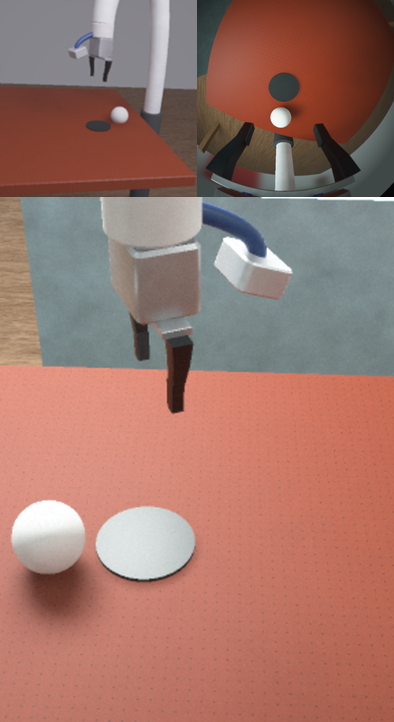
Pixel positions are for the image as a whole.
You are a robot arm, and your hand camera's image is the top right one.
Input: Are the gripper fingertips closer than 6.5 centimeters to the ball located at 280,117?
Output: no
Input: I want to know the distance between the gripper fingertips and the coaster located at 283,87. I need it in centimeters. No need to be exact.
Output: 17 centimeters
